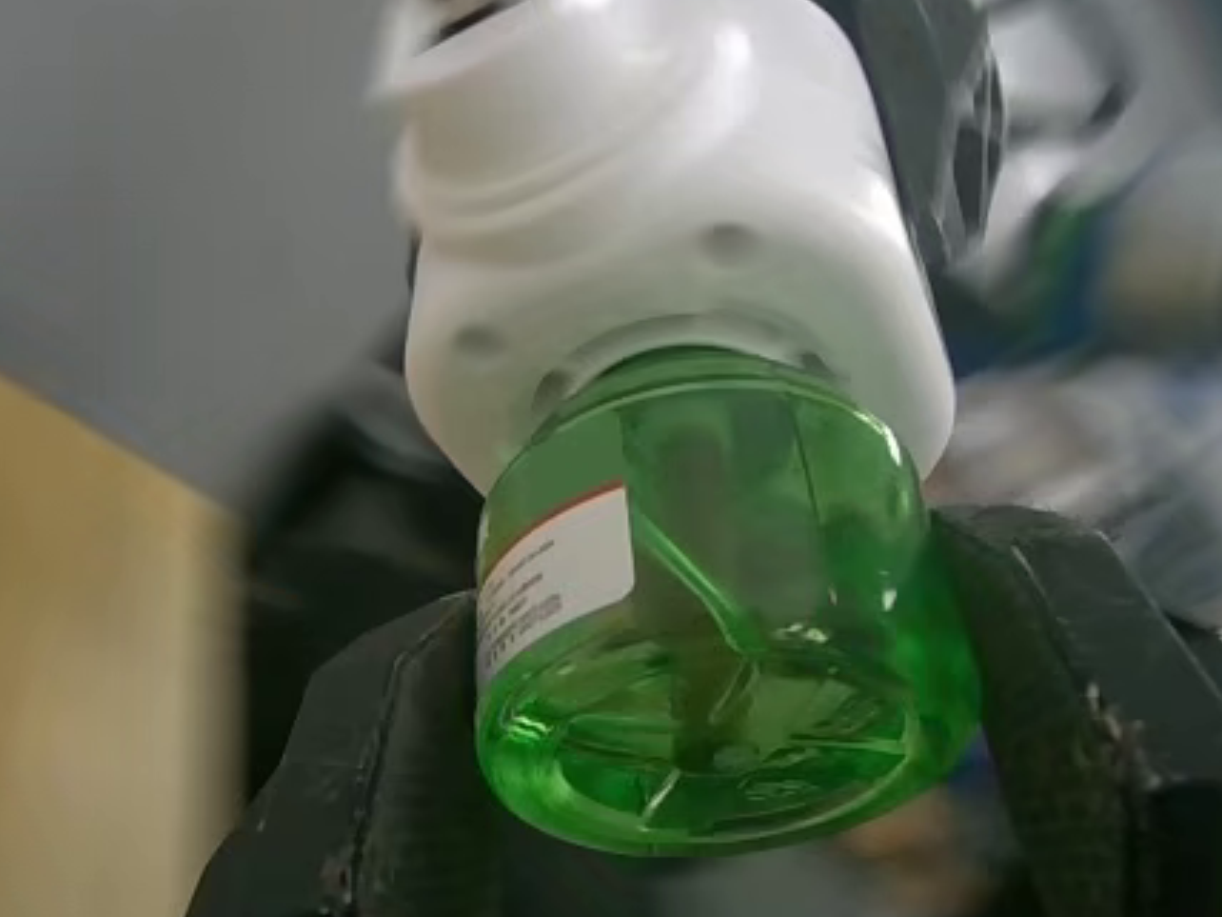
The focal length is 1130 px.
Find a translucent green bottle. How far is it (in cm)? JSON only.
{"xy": [726, 658], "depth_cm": 8.6}
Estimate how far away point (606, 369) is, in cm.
10.8
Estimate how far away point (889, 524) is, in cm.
9.4
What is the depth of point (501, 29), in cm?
10.4
